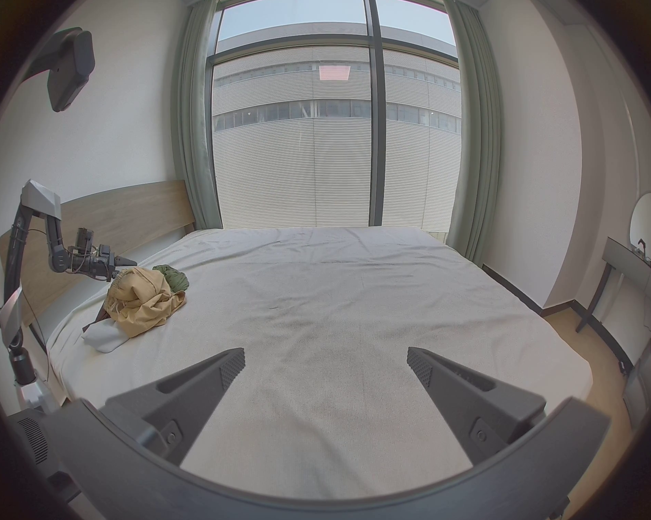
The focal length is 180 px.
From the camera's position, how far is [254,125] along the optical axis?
3.962ft

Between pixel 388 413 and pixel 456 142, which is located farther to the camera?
pixel 456 142

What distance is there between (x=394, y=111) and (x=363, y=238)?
1.079 metres

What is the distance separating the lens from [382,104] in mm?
1022

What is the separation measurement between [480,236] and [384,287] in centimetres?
140.6

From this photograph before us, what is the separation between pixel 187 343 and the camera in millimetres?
363

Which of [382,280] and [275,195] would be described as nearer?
[382,280]

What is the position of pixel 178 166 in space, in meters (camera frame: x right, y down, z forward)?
(-1.263, -0.805, 1.137)

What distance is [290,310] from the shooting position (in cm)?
49.1

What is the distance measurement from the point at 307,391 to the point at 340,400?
0.202ft

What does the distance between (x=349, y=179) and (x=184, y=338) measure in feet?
4.874

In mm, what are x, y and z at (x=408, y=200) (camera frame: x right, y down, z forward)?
(691, -502, 1361)

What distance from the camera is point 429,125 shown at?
110.5cm

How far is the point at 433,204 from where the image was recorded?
1.358m

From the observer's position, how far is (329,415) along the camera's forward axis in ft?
0.776

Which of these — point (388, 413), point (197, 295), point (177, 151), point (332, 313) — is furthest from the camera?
point (177, 151)

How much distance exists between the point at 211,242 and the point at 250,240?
0.945ft

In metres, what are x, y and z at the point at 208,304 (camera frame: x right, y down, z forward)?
(-0.387, 0.146, 0.511)

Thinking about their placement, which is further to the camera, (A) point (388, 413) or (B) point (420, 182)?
(B) point (420, 182)

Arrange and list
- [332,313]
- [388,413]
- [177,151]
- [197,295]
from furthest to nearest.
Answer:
[177,151] → [197,295] → [332,313] → [388,413]

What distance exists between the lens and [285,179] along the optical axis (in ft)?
4.596

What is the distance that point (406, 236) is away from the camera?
3.774ft

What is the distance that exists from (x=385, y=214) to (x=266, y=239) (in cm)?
97.1
